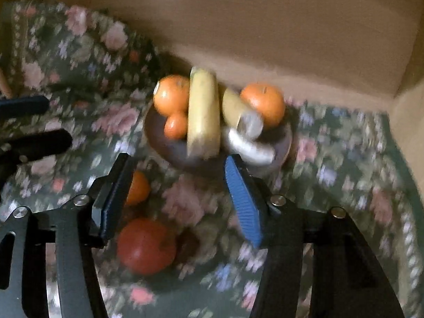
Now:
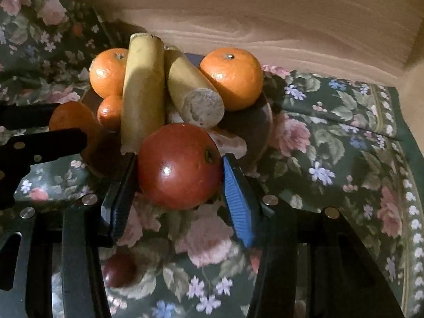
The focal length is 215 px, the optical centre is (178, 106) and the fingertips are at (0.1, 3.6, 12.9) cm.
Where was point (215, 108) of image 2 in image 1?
[257, 127]
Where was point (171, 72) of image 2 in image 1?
[224, 99]
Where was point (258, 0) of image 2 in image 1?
[285, 45]
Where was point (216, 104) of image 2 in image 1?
[258, 124]
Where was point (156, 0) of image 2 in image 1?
[201, 39]
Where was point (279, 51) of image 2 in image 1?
[295, 85]
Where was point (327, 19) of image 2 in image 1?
[333, 59]
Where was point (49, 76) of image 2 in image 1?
[105, 92]
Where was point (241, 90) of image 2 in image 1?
[271, 114]
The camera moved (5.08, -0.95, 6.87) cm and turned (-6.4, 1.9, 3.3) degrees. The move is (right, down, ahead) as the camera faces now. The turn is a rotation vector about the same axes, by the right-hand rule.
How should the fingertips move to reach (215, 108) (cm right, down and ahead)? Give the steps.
In image 1: (257, 127)
Lens distortion: too large to triangulate
Depth by eye: about 15.4 cm
Right of the camera = (x - centre x) * depth / focal length = (215 - 178) * 15.4 / 215 = 2.7 cm
Down from the camera = (y - centre y) * depth / focal length = (108 - 106) * 15.4 / 215 = 0.1 cm
Offset = (right, down, depth) - fingertips = (2.7, 0.1, 15.4) - (0.1, 3.6, 12.9) = (2.6, -3.5, 2.5) cm
If I closed now, would that point be between the fingertips? no
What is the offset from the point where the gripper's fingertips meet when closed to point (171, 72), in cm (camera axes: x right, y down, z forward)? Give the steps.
In image 1: (224, 99)
Lens distortion: small
With the camera's turn undone = (224, 99) rotated by (6.4, -1.9, -3.3) degrees = (216, 72)
Parallax in x = 216 - 171 = 45 px
Pixels from centre = 216 - 178 = 38 px
Depth = (focal length * move right - pixels from centre * move ahead) / parallax = (215 * 5.08 - 38 * 6.87) / 45 = (1092.2 - 261.06) / 45 = 831.14 / 45 = 18.5 cm
Right of the camera = (x - centre x) * depth / focal length = (171 - 178) * 18.5 / 215 = -0.6 cm
Down from the camera = (y - centre y) * depth / focal length = (72 - 106) * 18.5 / 215 = -2.9 cm
Offset = (right, down, depth) - fingertips = (-0.6, -2.9, 18.5) - (0.1, 3.6, 12.9) = (-0.7, -6.5, 5.6) cm
If I closed now, would that point be between the fingertips? no
